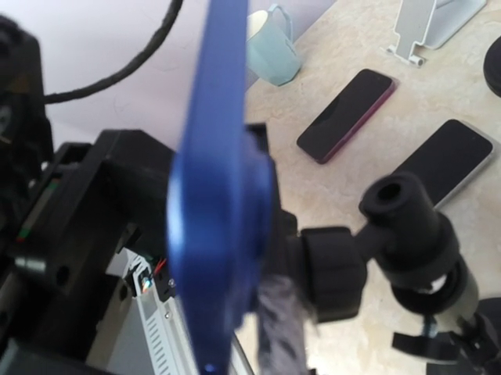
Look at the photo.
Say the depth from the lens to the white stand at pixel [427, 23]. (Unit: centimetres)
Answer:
45.1 cm
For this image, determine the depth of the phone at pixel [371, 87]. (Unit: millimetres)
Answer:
506 mm
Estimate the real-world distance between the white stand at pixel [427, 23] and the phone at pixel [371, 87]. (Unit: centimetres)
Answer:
11.0 cm
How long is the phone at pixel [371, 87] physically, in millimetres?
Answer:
145 mm
